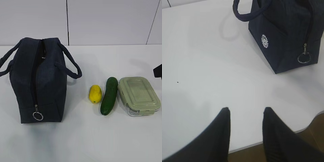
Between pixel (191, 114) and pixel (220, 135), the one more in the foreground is pixel (220, 135).
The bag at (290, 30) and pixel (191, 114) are 282 millimeters apart.
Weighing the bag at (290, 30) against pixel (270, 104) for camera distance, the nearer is the bag at (290, 30).
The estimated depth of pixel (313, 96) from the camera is 394 millimeters.
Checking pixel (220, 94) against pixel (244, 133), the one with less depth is pixel (244, 133).
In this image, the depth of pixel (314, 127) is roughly 417 millimeters.
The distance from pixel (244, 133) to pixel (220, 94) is 110 millimeters.
